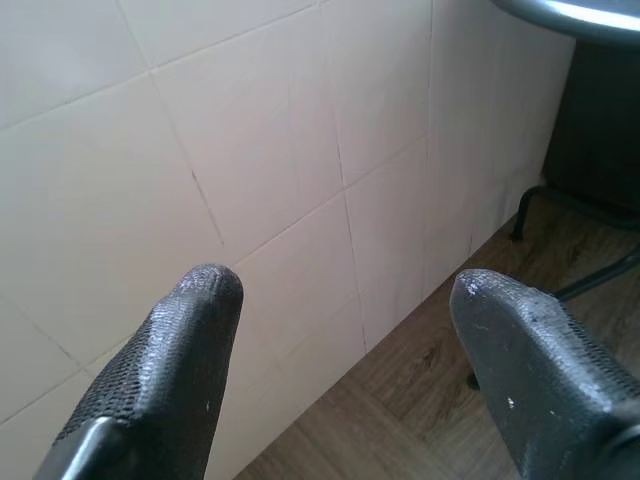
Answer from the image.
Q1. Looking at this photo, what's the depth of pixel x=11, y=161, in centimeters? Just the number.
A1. 30.0

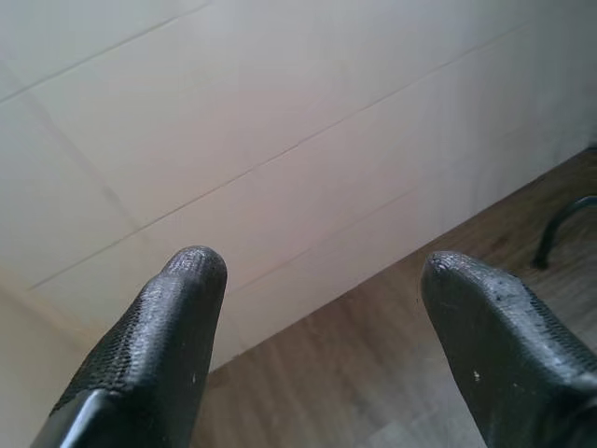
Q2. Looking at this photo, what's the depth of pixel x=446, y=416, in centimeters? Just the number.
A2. 76.2

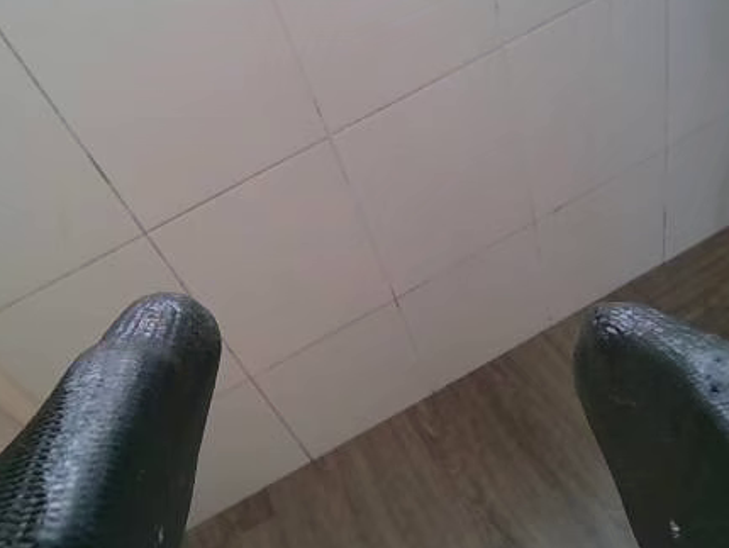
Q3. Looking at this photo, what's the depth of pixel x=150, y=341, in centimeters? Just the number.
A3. 8.0

